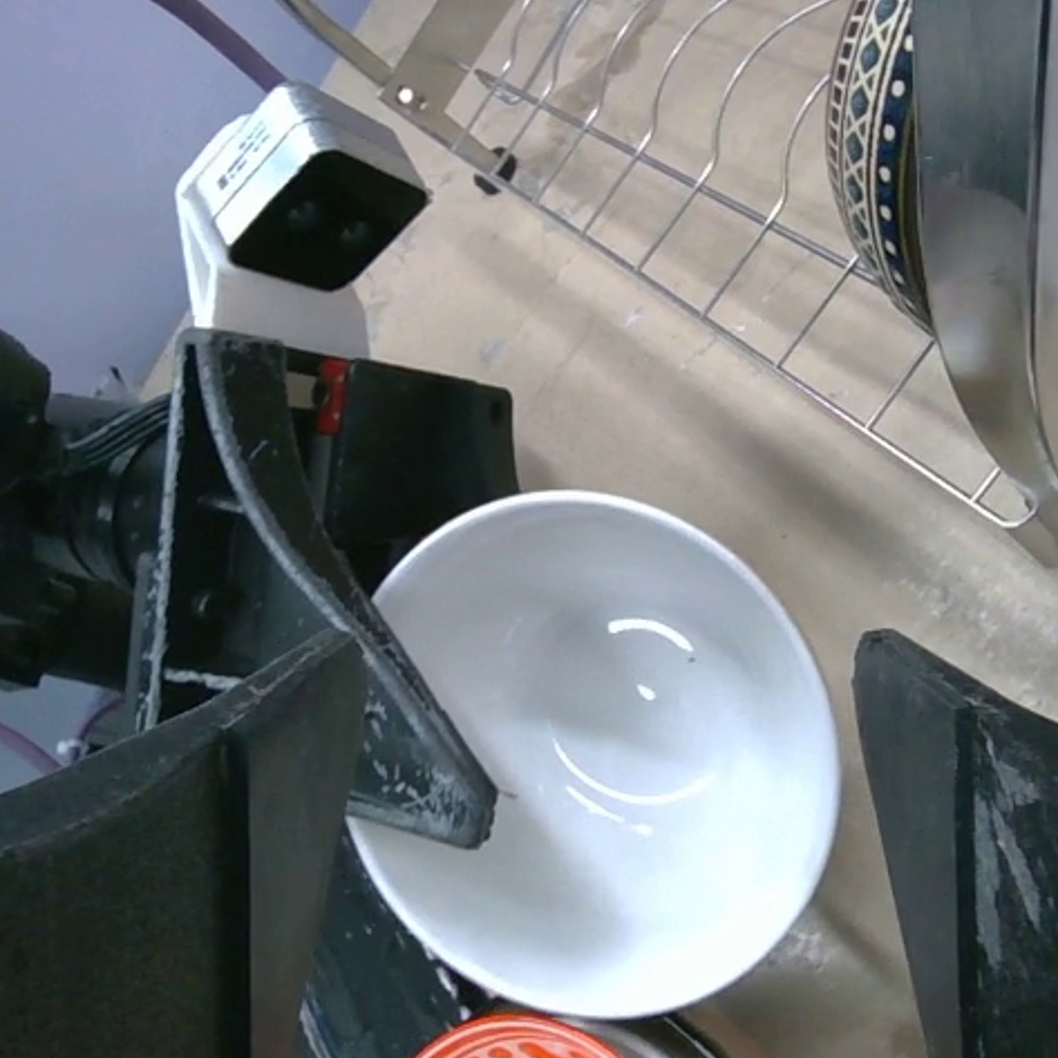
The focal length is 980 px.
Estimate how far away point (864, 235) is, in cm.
19.7
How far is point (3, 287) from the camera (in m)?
0.65
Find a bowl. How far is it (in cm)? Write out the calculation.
Location: (611, 654)
Edge pixels: (573, 1013), (628, 502)
Apparent size = sqrt((628 - 573)**2 + (1013 - 502)**2) = 514 px
Physical size ~ 11.2 cm
Distance from the camera = focal length * physical size / apparent size = 980 * 11.2 / 514 = 21.4 cm
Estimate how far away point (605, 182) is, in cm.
43.5
